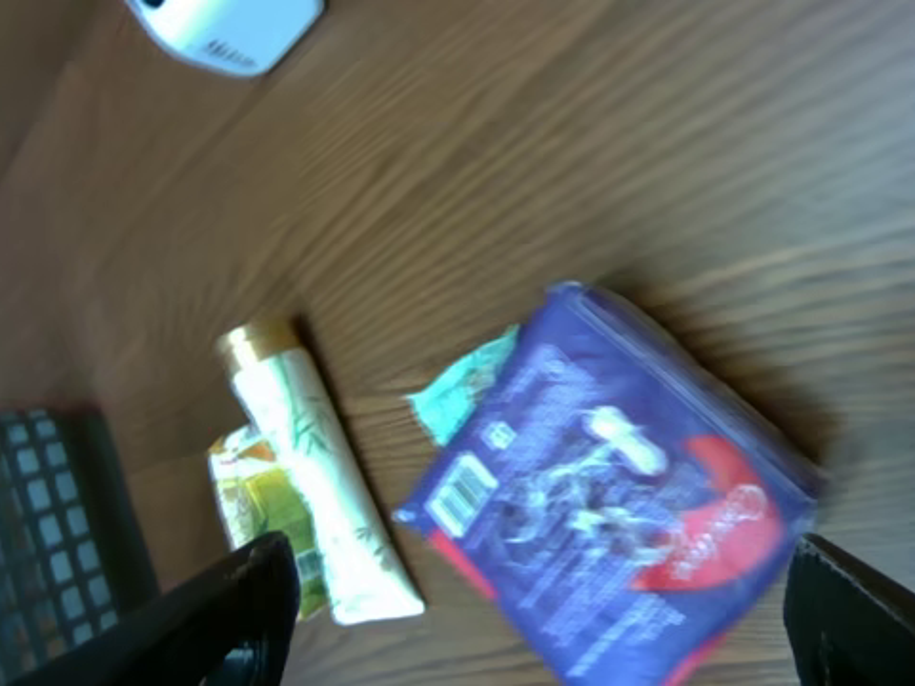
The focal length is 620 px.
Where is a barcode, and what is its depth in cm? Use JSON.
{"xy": [469, 484], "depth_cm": 26.1}
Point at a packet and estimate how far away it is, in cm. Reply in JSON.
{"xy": [612, 498], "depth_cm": 22.7}
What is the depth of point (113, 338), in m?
0.604
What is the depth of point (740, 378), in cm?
25.2
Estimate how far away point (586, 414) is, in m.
0.231
